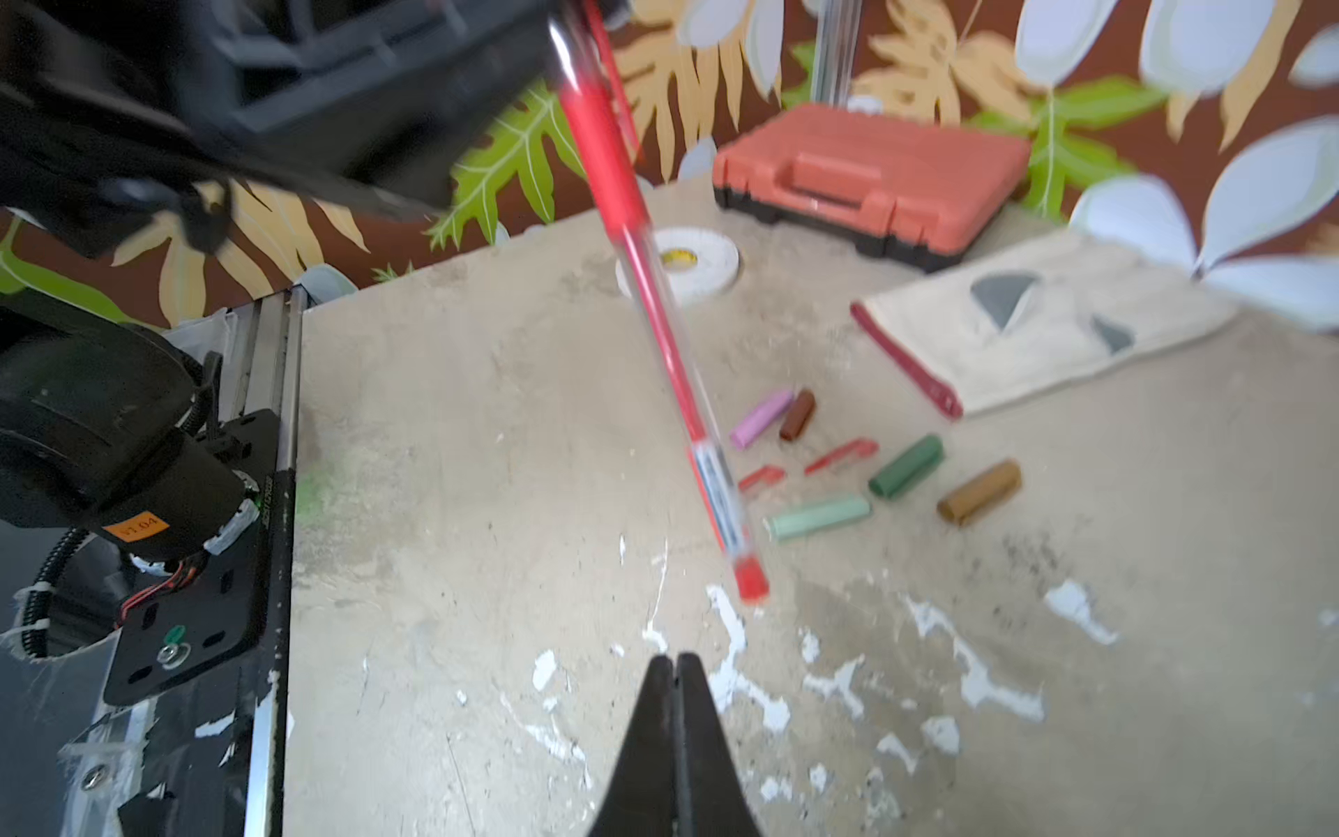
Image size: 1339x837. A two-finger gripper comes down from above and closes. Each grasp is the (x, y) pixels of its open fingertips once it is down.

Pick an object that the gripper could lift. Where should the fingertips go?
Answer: [[748, 405], [810, 447]]

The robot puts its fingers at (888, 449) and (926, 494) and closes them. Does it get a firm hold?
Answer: Yes

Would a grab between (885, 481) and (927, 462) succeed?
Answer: No

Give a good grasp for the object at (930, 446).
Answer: [[884, 451], [933, 491]]

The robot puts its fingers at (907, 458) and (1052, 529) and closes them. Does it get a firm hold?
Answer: No

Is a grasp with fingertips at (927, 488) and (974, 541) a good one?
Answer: Yes

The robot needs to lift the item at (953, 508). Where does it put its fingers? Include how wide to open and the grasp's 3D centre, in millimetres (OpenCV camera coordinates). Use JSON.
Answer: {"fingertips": [[953, 472], [1007, 520]], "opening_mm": 37, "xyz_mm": [185, 43, 278]}

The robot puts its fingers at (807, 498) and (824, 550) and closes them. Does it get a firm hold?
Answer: Yes

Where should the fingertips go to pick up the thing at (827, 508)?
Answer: [[806, 498], [831, 548]]

